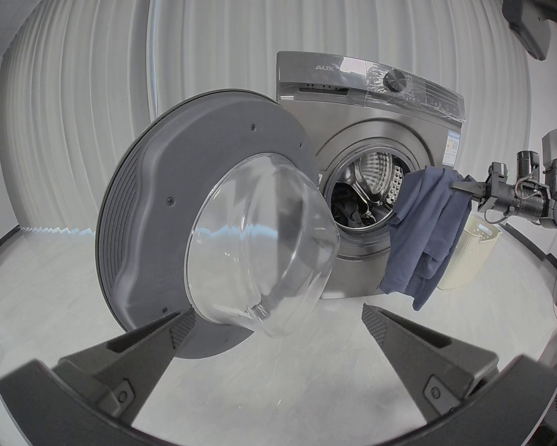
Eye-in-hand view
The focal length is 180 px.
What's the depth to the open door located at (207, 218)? 176 mm
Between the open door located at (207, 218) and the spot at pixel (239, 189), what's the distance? 49 mm
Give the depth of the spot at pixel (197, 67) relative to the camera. 655 mm
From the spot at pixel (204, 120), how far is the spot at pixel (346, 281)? 688 mm
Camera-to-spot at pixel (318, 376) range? 446 mm
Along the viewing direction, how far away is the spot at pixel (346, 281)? 649 mm
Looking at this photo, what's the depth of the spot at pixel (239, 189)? 194 mm
